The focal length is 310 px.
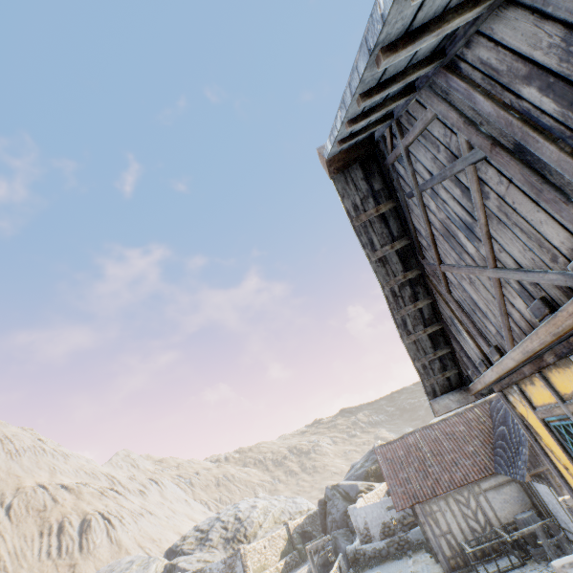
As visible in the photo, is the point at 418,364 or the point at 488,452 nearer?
the point at 418,364

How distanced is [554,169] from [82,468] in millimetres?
105272

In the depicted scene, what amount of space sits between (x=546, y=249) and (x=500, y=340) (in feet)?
4.98

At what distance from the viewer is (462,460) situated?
54.0 ft

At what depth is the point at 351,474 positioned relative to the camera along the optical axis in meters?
35.5

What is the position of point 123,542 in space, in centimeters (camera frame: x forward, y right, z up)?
(5007, -2661, -4200)

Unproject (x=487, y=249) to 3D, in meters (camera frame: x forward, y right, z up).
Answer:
(2.54, 1.67, 0.31)

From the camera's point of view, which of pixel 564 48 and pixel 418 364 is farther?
pixel 418 364

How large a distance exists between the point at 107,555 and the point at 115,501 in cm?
1703

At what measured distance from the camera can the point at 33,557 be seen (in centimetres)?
4517

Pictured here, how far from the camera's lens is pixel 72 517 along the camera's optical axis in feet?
175

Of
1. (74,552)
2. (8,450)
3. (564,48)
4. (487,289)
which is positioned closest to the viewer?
(564,48)

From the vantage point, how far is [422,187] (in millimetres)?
3162

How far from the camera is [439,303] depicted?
4401 mm

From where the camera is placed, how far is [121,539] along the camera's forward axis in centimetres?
5051

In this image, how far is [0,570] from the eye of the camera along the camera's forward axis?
4229cm

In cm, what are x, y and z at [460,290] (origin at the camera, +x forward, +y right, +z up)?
(349, 200, -4)

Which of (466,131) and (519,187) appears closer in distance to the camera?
(519,187)

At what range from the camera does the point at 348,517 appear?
94.5ft

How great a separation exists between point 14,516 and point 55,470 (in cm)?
2136

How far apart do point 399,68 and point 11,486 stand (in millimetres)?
89981

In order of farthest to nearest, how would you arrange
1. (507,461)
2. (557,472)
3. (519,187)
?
(507,461) → (557,472) → (519,187)

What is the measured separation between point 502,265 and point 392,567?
23.4 metres
